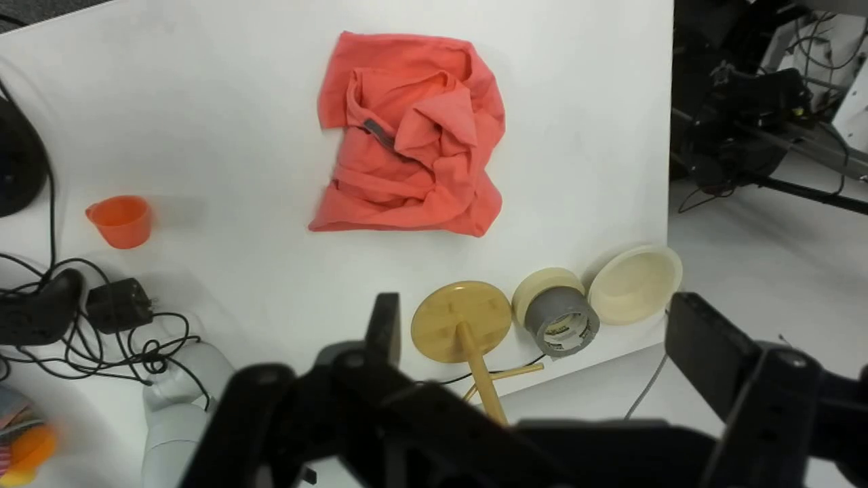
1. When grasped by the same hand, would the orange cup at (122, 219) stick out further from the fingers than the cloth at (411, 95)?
no
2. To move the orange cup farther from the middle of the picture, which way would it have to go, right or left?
left
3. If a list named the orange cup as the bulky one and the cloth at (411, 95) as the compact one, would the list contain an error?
yes
